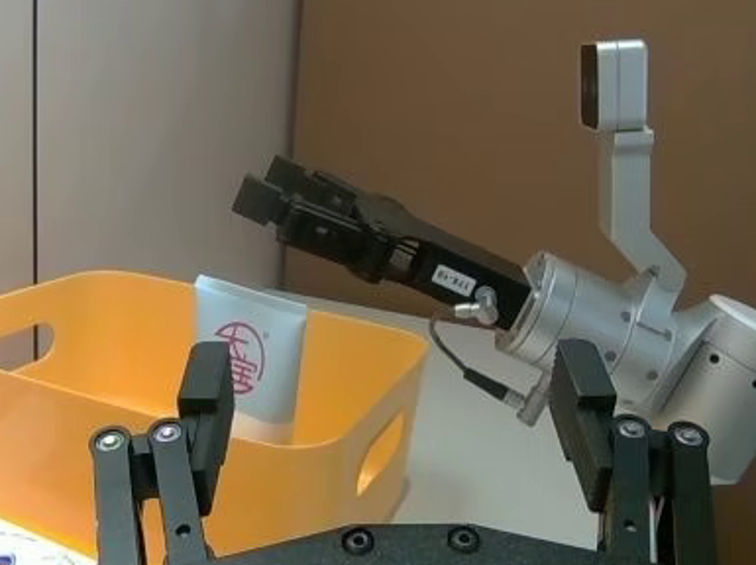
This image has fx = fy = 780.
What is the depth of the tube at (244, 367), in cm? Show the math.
True size ≈ 6.8 cm
Edge pixels: (239, 415), (253, 288)
Size in pixels = √((253 - 239)² + (415 - 288)²) = 128 px
Depth = focal length · true size / size in pixels = 780 · 6.8 / 128 = 41.4 cm
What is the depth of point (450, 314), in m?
0.980
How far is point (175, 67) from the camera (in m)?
0.757
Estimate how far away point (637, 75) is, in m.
0.352
